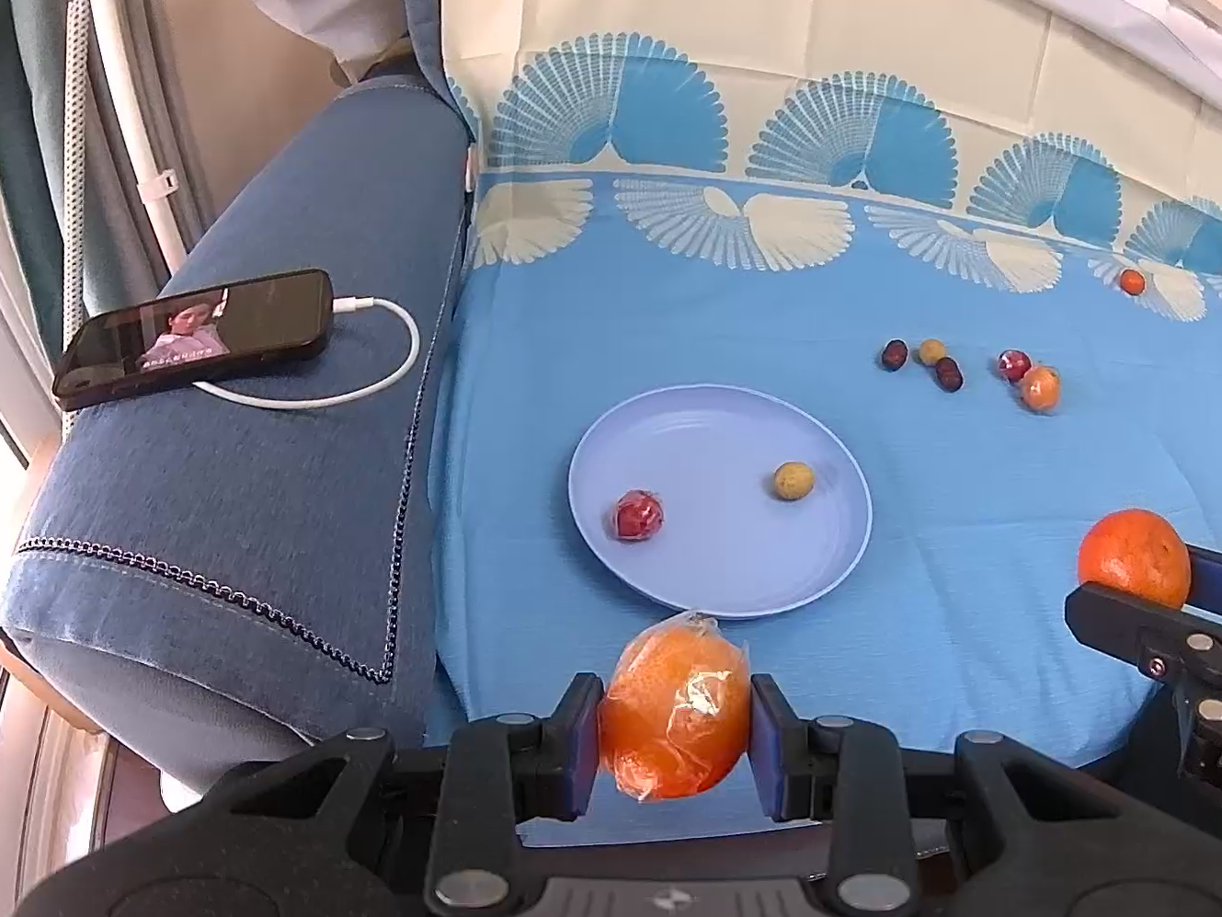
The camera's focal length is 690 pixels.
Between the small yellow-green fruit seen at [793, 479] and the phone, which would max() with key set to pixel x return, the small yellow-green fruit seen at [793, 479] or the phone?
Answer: the small yellow-green fruit
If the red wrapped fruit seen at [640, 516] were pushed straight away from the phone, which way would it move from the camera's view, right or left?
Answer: right
